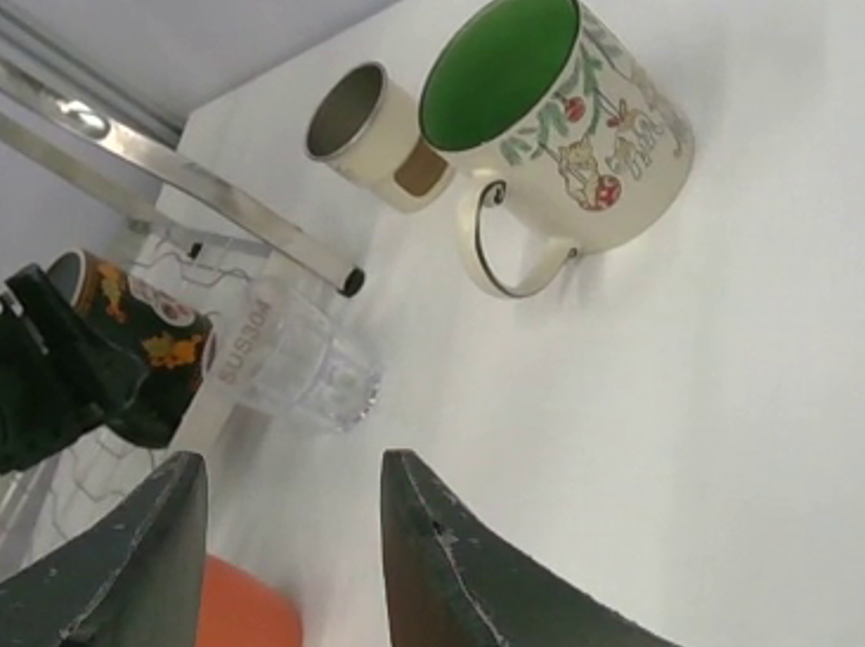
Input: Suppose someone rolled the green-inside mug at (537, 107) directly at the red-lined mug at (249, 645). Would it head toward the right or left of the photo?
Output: left
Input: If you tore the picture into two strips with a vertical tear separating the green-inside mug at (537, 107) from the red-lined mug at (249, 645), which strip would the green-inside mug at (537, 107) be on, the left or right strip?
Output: right
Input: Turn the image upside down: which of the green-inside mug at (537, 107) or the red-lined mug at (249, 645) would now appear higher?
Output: the red-lined mug
